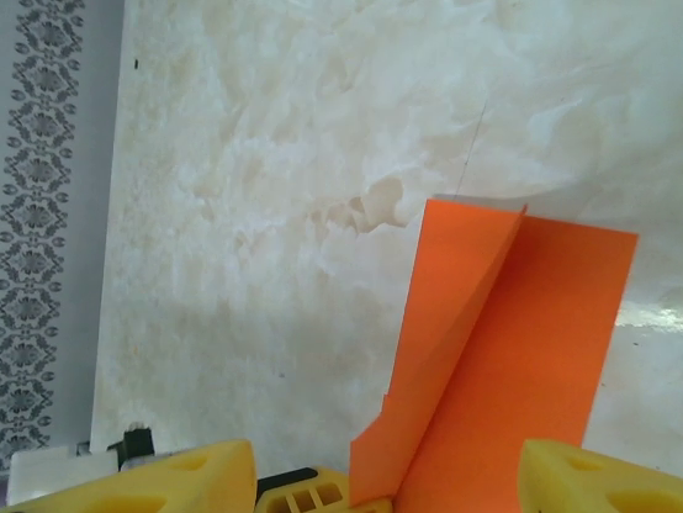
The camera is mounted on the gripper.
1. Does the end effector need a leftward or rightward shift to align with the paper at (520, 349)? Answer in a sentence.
For alignment with the paper at (520, 349), the direction of travel is right.
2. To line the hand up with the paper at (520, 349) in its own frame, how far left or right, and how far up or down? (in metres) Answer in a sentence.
The in-plane displacement from the gripper axis to the paper at (520, 349) amounts to 0.053 m right and 0.035 m down.
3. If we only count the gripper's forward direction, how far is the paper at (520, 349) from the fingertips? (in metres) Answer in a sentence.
Measured along the approach axis, the fingertips are short of the paper at (520, 349) by 0.089 m.
